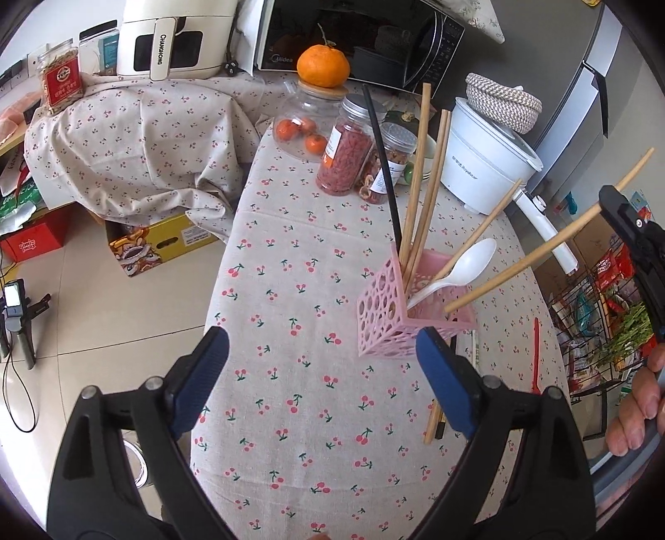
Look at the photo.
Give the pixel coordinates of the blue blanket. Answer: blue blanket not visible
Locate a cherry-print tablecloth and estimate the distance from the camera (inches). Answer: (291, 258), 11.5 inches
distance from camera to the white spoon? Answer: about 7.6 inches
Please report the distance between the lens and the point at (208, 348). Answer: about 3.5 inches
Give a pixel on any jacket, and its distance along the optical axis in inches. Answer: not visible
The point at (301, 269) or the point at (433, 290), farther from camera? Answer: the point at (301, 269)
